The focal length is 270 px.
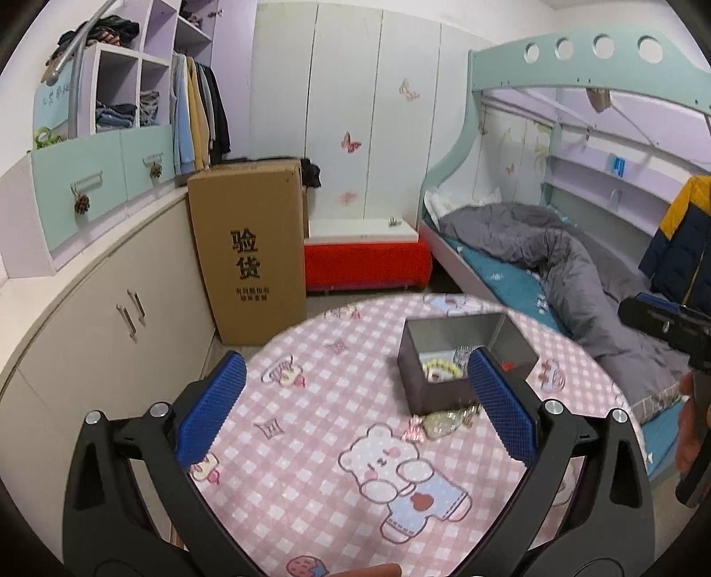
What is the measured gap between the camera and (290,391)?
28.4 cm

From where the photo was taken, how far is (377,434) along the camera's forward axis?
0.245 meters

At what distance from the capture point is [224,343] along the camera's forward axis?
123.9cm

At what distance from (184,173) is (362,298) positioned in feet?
3.920

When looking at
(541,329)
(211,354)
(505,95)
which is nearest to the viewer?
(541,329)

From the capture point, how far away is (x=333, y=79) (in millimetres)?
1318

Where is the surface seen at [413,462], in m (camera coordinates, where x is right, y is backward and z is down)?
(0.053, -0.215, 0.181)

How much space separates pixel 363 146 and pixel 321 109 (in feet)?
1.139

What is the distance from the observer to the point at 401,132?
1545 mm

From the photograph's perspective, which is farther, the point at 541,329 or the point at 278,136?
the point at 278,136

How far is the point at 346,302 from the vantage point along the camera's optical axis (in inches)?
64.03

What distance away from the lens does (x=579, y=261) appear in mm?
831

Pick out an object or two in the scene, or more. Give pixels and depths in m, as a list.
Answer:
- box (453,364): 0.326 m
- red bench (365,262): 1.546 m
- tall cardboard carton (253,253): 1.041 m
- grey duvet (578,266): 0.818 m

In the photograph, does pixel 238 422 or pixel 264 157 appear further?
pixel 264 157

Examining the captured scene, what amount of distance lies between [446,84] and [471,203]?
0.850 metres

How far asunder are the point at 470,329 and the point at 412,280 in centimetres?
135.5

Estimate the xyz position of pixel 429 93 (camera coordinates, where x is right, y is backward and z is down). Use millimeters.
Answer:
(455, -1426, -1142)

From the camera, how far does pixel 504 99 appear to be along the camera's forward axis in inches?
56.07
